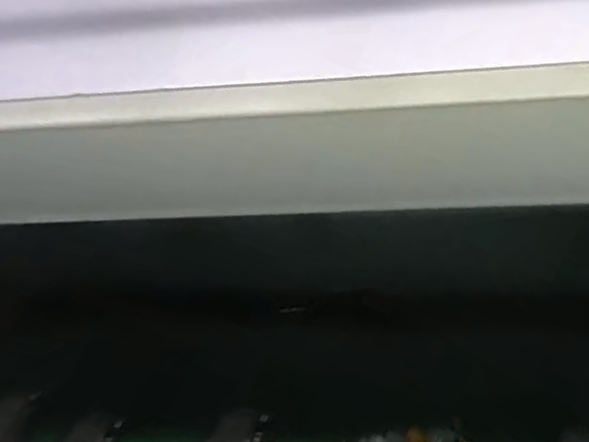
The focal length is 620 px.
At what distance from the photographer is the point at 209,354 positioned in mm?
909

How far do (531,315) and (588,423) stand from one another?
0.122 m

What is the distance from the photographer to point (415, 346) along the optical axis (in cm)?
68.2

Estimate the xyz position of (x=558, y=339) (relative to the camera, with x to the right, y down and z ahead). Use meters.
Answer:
(0.280, 0.125, 0.633)

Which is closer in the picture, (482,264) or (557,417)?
(557,417)

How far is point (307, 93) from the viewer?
0.810ft

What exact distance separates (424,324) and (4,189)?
0.499 meters

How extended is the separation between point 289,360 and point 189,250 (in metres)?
0.295

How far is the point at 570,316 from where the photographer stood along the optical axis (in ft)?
2.084

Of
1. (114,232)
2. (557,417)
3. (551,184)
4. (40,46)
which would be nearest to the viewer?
(551,184)

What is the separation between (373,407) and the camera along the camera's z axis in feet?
2.192

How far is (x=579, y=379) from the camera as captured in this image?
0.610 meters

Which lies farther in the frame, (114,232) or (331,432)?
(114,232)

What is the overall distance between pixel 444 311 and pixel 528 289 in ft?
0.312

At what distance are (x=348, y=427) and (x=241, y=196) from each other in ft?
1.545

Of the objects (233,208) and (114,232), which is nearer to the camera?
(233,208)

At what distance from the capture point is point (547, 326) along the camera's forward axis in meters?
0.642

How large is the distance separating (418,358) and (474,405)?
0.078 meters

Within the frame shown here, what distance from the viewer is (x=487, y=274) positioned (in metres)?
0.682

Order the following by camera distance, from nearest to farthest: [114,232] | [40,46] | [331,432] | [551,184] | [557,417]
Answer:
[551,184]
[40,46]
[557,417]
[331,432]
[114,232]

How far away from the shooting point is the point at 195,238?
925 millimetres

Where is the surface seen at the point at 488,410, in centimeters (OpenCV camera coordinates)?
(20.4, 19.9, 63.2)

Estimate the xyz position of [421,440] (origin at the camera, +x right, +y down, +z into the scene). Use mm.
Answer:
(120, 207, 572)
